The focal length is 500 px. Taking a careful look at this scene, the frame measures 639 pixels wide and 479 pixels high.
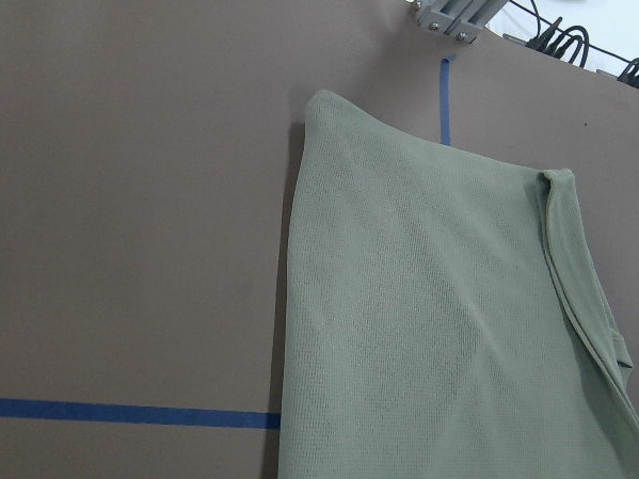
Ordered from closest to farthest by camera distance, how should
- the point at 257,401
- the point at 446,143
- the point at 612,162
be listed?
1. the point at 257,401
2. the point at 446,143
3. the point at 612,162

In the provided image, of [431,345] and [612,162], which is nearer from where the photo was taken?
[431,345]

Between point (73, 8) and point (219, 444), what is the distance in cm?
32.6

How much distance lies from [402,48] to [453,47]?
63 millimetres

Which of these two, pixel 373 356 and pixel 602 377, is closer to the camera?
pixel 373 356

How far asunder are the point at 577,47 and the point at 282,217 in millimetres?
499

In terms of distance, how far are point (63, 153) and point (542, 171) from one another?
417mm

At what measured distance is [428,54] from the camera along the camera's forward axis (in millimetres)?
489

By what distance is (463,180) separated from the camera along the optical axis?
455 mm

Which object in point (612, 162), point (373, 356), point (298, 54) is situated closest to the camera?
point (373, 356)

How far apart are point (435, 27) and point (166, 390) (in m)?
0.415

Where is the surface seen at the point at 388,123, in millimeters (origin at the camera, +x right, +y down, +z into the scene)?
(62, -104, 445)

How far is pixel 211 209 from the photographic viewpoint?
1.168ft

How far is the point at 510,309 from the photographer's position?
42.6cm

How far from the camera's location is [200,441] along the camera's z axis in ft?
0.999

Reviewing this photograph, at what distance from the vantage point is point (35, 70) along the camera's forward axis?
34.0 cm

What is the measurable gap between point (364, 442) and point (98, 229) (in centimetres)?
22.7

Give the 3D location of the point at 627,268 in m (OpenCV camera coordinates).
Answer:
(0.312, 0.029, 0.501)

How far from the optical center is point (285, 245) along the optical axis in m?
0.369

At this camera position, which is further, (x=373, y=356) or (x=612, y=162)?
(x=612, y=162)

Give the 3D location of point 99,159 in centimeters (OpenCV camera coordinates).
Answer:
(-14.9, -5.4, 33.8)

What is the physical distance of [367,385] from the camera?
0.353 metres

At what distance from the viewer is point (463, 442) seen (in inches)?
14.49
